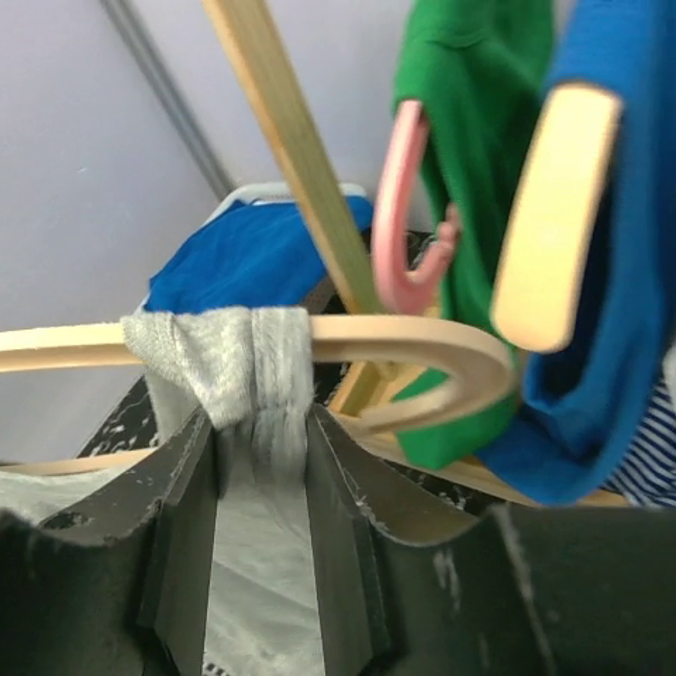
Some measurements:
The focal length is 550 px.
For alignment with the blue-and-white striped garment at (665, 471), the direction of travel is right.
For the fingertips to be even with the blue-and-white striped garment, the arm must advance 12.0cm.
